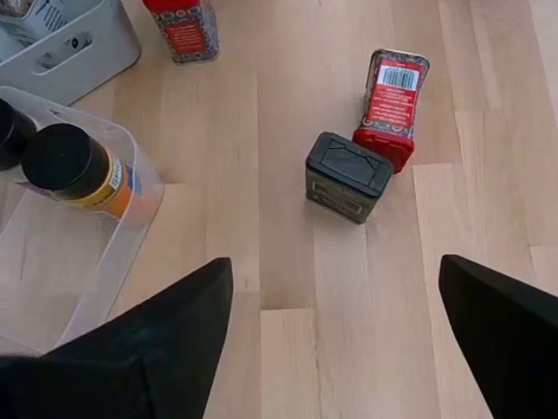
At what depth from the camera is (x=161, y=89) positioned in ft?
1.26

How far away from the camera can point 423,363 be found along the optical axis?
0.996ft

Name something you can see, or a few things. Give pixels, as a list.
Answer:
- clear tray (34, 281)

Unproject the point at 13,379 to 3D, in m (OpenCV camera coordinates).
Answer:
(-0.025, 0.016, 0.037)

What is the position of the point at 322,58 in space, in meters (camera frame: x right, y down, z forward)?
(0.044, -0.151, 0.383)

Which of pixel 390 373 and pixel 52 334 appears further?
pixel 52 334

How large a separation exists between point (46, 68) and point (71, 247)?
15.7 cm

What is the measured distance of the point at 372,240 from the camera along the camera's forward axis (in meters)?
0.33

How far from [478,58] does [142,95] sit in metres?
0.34

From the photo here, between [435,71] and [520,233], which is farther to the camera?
[435,71]

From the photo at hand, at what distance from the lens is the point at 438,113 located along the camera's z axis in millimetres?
359

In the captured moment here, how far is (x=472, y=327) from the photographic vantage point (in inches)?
3.45

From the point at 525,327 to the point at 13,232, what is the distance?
1.331 feet

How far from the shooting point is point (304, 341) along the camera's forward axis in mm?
315

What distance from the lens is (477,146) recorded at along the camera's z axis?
34.7 centimetres

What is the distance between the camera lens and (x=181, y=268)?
13.32 inches

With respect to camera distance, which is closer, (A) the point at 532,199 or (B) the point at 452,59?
(A) the point at 532,199
